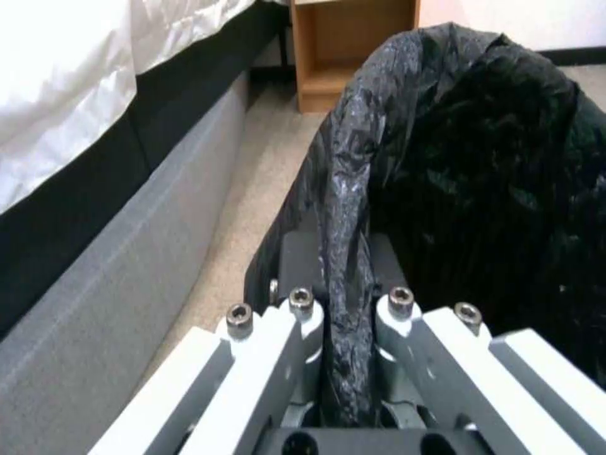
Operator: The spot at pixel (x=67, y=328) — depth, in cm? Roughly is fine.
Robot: approx. 35 centimetres
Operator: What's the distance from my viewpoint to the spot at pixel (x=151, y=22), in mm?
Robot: approx. 408 millimetres
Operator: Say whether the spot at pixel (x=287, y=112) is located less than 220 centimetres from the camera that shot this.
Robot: yes
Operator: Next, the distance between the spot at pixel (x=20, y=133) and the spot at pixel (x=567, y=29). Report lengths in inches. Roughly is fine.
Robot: approx. 60 inches
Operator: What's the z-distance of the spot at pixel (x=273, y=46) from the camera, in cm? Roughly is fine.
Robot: approx. 135 centimetres
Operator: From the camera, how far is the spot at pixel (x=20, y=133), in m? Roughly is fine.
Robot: approx. 0.27 metres
